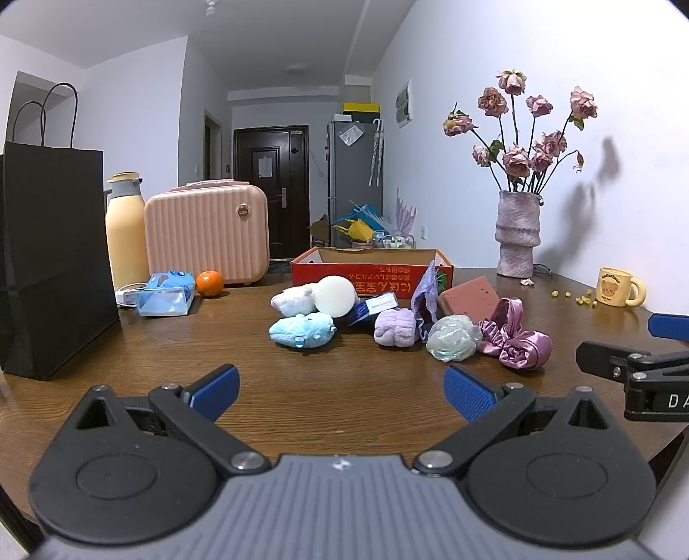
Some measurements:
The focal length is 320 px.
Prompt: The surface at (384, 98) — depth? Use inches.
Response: 115

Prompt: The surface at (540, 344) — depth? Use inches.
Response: 13

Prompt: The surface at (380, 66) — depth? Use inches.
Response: 117

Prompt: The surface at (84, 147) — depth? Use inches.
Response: 89

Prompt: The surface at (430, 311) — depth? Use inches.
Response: 17

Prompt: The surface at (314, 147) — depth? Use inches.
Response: 186

